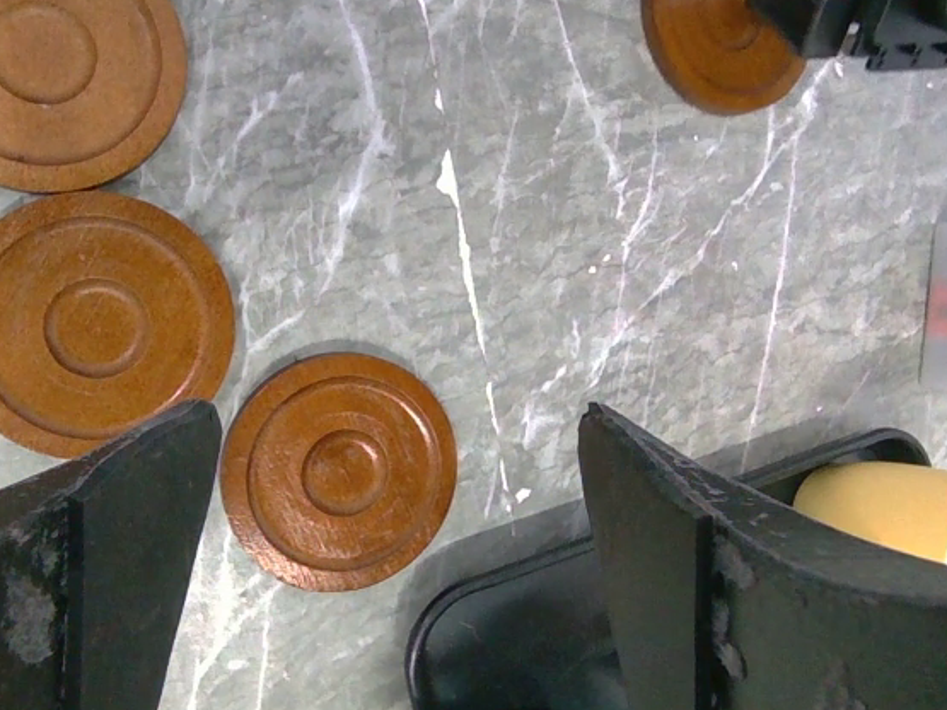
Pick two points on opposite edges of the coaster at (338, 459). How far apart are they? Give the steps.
True size ≈ 10.9 cm
Opposite edges: (338, 354), (338, 589)
Size in pixels = 589 - 354 = 235 px
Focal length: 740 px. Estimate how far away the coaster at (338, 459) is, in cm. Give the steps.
Depth = focal length × true size / size in pixels = 740 × 10.9 / 235 = 34.3 cm
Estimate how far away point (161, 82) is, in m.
0.302
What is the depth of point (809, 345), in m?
0.438
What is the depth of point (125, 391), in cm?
30.5
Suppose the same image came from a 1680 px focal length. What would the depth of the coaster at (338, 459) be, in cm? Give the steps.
Depth = focal length × true size / size in pixels = 1680 × 10.9 / 235 = 77.9 cm
